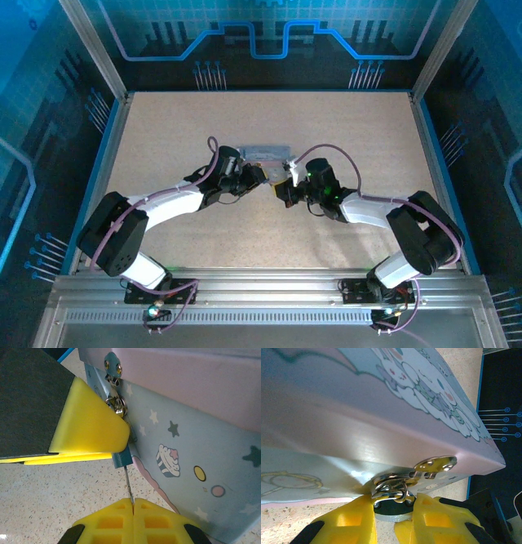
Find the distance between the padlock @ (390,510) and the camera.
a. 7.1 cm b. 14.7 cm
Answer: a
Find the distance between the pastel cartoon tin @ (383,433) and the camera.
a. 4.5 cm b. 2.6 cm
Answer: a
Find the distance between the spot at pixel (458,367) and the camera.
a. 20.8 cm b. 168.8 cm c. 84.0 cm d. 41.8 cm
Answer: d
